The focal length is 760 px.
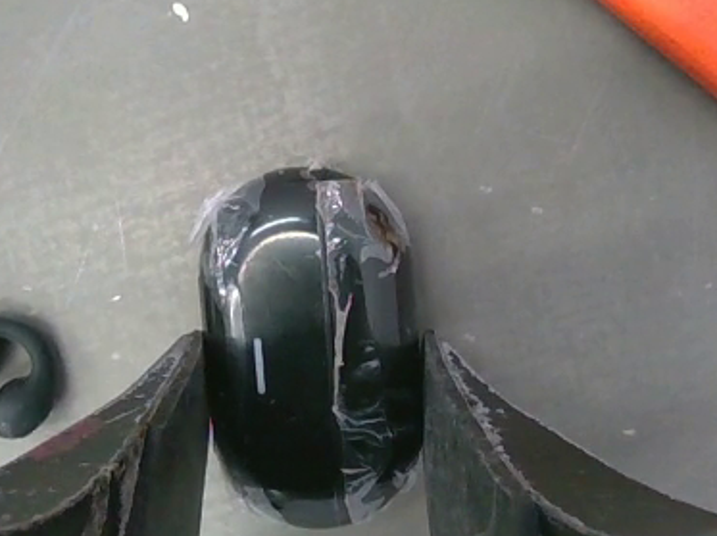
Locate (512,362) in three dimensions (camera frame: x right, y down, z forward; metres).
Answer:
(0.031, 0.019, 0.153)

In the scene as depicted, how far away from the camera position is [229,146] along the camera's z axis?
0.15m

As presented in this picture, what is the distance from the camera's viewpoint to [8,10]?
152mm

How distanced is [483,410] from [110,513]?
0.172 ft

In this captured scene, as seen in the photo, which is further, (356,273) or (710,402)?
(710,402)

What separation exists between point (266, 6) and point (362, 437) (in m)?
0.09

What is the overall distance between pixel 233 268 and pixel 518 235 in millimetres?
57

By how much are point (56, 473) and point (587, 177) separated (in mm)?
109

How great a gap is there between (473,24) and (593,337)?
6.6 cm

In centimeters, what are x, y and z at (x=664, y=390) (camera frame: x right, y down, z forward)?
(6.1, 2.4, 15.1)

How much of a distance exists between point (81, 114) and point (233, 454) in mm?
76

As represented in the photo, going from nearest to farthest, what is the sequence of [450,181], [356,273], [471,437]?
[471,437] → [356,273] → [450,181]

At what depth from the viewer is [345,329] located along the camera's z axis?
0.423 ft

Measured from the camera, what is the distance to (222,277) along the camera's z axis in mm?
133

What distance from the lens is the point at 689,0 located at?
0.436 feet

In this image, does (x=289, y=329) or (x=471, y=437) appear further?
(x=289, y=329)

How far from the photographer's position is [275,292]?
5.10 inches

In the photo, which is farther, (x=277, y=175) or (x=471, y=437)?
(x=277, y=175)

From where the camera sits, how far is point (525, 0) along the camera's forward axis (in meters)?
0.14

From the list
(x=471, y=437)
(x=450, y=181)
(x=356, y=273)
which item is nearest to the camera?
(x=471, y=437)

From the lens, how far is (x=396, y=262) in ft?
0.44

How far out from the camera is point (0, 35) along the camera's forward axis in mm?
153

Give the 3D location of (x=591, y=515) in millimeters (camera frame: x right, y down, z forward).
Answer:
(21, 23, 70)
